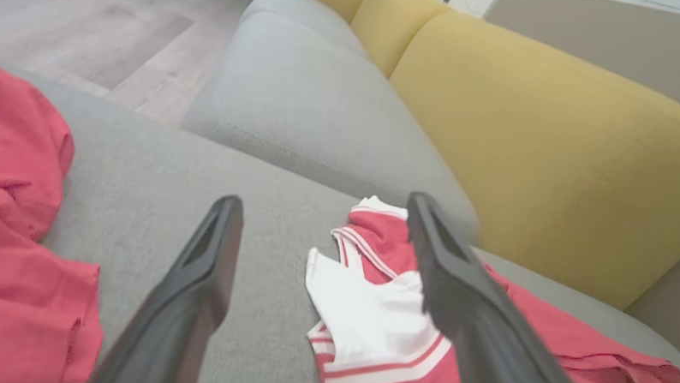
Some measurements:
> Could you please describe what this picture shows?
A two-fingered gripper is held over a grey sofa with yellow back cushions, on which red and red-and-white pieces of fabric are lying.
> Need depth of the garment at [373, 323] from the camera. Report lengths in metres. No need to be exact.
0.3 m from the camera.
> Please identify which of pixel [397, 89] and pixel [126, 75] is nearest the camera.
Going with pixel [126, 75].
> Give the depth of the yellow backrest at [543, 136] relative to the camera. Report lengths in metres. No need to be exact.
About 0.8 m from the camera.
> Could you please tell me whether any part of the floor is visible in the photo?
Yes, at the upper left.
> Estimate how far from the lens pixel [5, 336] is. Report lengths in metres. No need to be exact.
Looks like 0.2 m.
